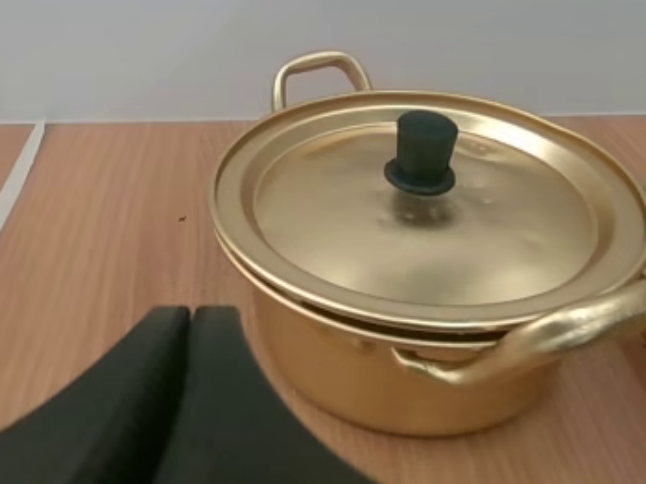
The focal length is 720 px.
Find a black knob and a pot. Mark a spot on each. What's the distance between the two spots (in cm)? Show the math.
Black knob: pixel (419, 170), depth ≈ 27.2 cm
Pot: pixel (432, 244), depth ≈ 25.2 cm
Difference across the image ≈ 2.6 cm
Depth difference = 27.2 − 25.2 = 2.0 cm
Straight-line distance = √(difference across the image² + depth difference²) = √(2.6² + 2.0²) = 3.3 cm
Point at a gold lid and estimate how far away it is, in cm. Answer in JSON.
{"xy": [543, 226], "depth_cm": 26.4}
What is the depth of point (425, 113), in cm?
27.9
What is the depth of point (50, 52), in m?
0.468
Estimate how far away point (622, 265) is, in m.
0.238
